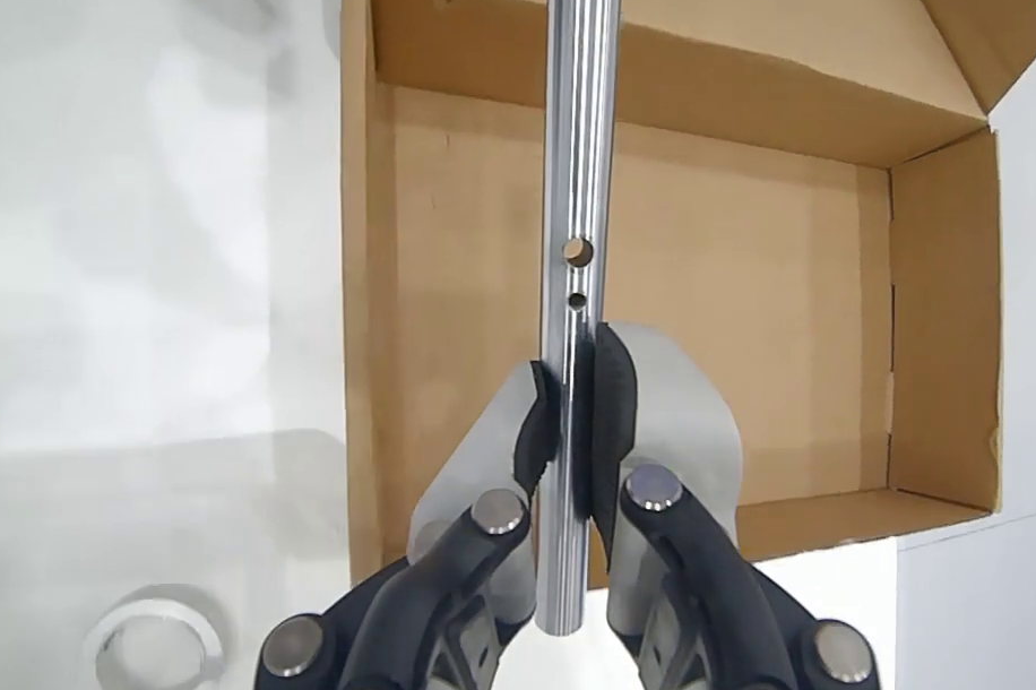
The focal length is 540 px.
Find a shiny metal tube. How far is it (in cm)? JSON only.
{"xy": [581, 167], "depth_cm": 10.4}
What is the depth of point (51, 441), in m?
0.195
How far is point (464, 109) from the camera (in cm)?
24.7
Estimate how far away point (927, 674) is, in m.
1.262
